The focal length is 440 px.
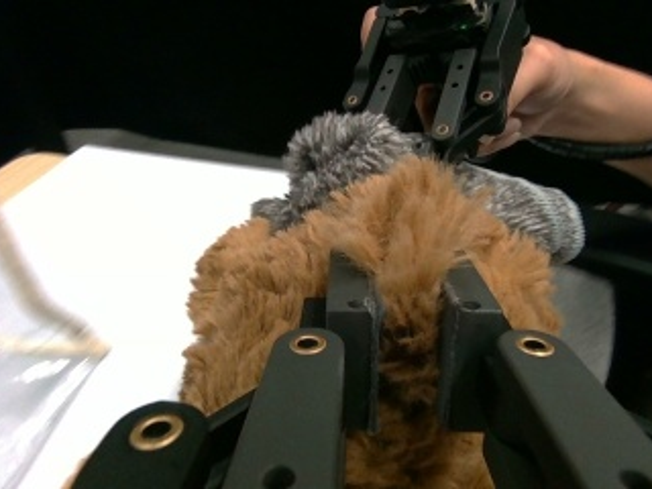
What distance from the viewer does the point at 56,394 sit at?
288mm

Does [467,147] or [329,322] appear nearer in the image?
[329,322]

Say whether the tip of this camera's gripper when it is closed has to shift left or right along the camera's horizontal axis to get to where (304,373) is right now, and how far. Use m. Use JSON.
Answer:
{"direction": "left", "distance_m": 0.020}

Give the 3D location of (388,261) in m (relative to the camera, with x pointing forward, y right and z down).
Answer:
(0.092, 0.013, 0.004)

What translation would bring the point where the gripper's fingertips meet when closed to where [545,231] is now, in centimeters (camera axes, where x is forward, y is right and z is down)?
(7.2, 7.8, -1.3)

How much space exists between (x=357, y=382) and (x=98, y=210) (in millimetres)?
420

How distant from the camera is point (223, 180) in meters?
0.47

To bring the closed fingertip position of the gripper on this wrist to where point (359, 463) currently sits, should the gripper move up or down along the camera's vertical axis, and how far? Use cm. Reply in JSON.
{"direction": "down", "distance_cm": 3.8}

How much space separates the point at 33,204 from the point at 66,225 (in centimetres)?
5.5

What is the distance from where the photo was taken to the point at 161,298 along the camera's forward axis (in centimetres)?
35.0

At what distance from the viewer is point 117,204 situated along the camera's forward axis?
442 mm

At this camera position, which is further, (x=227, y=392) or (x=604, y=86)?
(x=604, y=86)

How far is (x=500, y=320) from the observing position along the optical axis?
77 millimetres

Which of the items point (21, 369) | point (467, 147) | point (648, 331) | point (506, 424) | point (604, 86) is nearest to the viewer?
point (506, 424)

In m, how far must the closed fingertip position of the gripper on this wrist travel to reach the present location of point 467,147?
0.10

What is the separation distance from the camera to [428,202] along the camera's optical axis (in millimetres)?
99

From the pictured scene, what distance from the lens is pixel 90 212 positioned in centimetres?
43.1

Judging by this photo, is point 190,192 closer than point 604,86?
No

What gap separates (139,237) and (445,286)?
1.209ft

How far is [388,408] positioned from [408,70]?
17.1 cm

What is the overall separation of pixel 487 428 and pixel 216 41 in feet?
3.06

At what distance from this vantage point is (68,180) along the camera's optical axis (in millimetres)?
473

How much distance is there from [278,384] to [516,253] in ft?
0.25

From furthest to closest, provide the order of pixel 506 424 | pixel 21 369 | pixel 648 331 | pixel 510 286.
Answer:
pixel 648 331
pixel 21 369
pixel 510 286
pixel 506 424

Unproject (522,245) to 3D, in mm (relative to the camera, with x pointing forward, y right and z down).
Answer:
(116, 53, 0)

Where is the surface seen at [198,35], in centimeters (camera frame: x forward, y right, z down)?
(88.8, -25.0, -41.2)

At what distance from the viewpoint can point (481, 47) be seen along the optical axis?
18.9 cm
